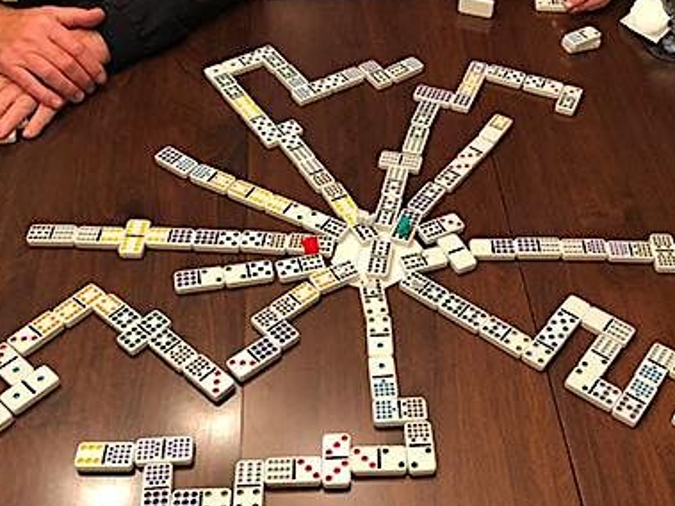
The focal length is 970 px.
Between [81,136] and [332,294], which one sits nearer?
[332,294]

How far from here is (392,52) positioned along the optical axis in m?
1.58

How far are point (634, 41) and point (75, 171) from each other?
0.93m

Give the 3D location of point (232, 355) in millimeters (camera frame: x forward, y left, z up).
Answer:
(1139, 121, -119)

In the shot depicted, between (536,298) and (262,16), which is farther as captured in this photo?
(262,16)

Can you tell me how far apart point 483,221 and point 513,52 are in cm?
42

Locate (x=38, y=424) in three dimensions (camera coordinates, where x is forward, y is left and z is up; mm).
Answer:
(1079, 322, -186)

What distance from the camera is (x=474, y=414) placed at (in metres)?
1.07

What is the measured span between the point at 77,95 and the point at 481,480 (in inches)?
34.2

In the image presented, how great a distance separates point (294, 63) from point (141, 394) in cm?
67

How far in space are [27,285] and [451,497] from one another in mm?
586

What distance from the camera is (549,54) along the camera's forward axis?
158 centimetres

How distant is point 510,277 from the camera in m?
1.22

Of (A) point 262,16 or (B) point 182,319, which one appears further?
(A) point 262,16

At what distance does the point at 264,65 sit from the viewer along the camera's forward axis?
155cm

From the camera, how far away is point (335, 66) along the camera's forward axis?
155 centimetres

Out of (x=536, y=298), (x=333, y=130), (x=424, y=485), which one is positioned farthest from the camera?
(x=333, y=130)

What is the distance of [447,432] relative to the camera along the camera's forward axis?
1.05 meters

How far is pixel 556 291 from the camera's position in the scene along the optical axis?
120cm

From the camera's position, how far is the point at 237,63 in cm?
155

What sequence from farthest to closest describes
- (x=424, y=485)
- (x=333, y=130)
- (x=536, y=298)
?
(x=333, y=130), (x=536, y=298), (x=424, y=485)

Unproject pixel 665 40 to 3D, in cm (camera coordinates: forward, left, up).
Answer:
(159, -55, 36)

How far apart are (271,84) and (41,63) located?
1.11ft
